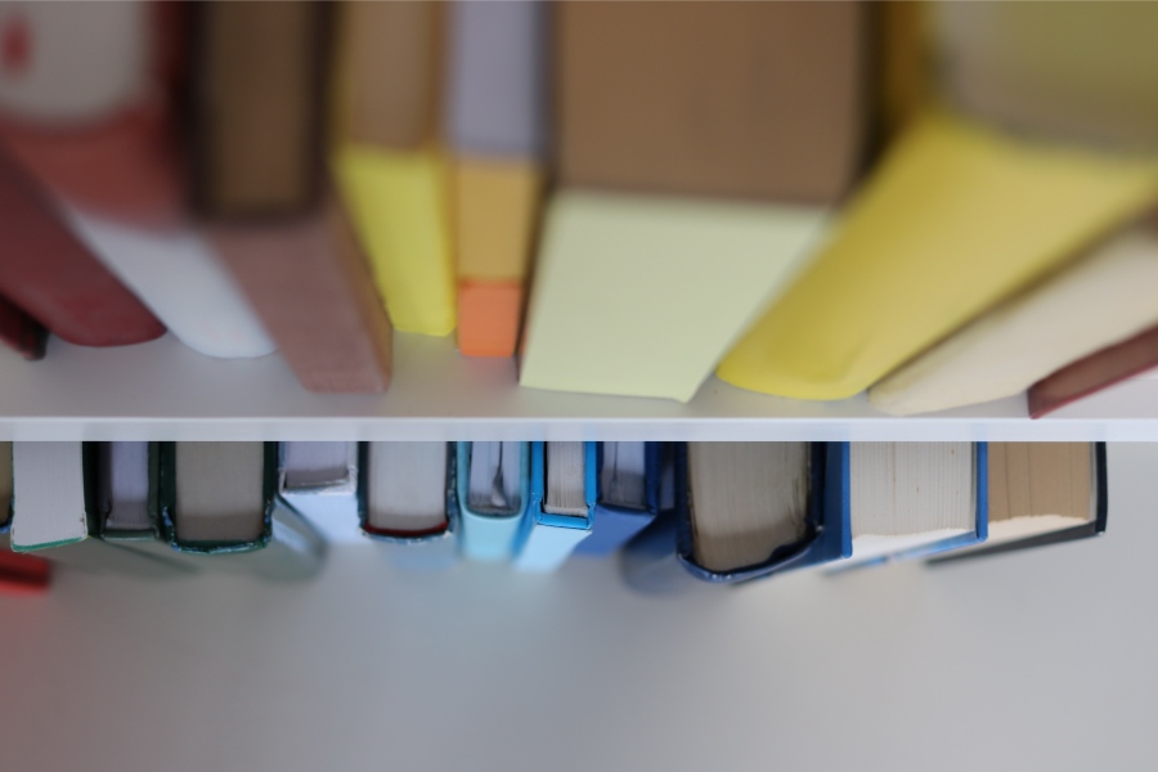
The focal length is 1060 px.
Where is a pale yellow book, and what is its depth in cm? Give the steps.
Position in the image: (654, 288)
Opposite edges: (525, 337), (826, 219)
Size in pixels = √((826 − 525)² + (337 − 219)²) = 323 px
Real size ≈ 6.7 cm
Depth = focal length × real size ÷ size in pixels = 1060 × 6.7 ÷ 323 = 22.0 cm
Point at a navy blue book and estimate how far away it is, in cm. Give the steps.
Position in the image: (754, 528)
Opposite edges: (623, 561), (847, 476)
Size in pixels = √((847 − 623)² + (561 − 476)²) = 240 px
Real size ≈ 8.9 cm
Depth = focal length × real size ÷ size in pixels = 1060 × 8.9 ÷ 240 = 39.3 cm
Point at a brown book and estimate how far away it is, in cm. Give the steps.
Position in the image: (314, 296)
Opposite edges: (268, 227), (376, 391)
Size in pixels = √((376 − 268)² + (391 − 227)²) = 196 px
Real size ≈ 4.2 cm
Depth = focal length × real size ÷ size in pixels = 1060 × 4.2 ÷ 196 = 22.7 cm
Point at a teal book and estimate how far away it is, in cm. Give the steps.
Position in the image: (233, 510)
Opposite edges: (158, 457), (318, 570)
Size in pixels = √((318 − 158)² + (570 − 457)²) = 196 px
Real size ≈ 7.0 cm
Depth = focal length × real size ÷ size in pixels = 1060 × 7.0 ÷ 196 = 37.9 cm
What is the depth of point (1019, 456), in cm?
40.7
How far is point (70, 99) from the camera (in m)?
0.19
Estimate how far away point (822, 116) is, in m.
0.20
